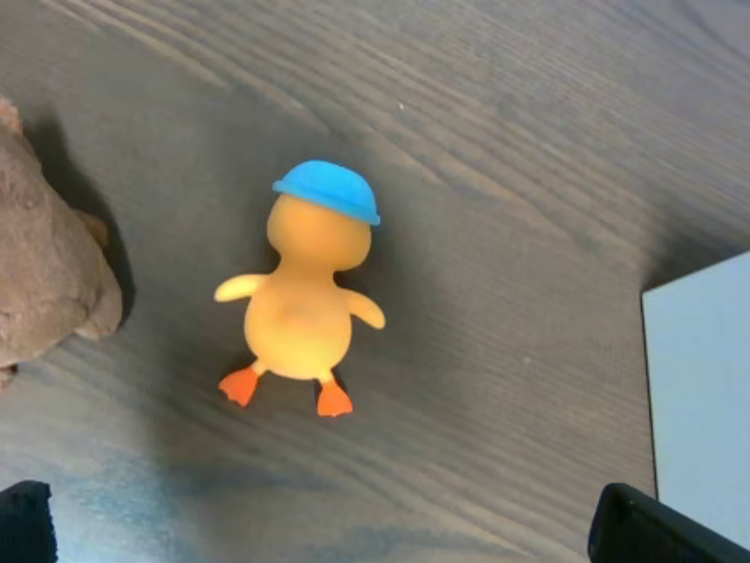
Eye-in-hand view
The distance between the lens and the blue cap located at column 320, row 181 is 25.7 cm.
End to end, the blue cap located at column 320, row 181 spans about 4.1 cm.
